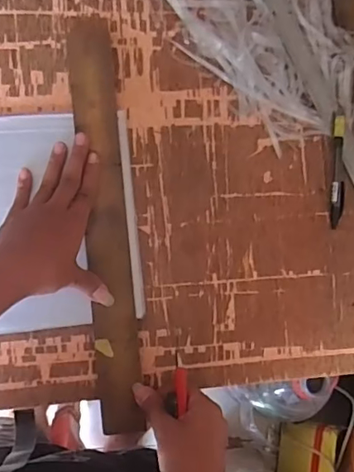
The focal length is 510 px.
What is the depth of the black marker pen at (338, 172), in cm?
59.7
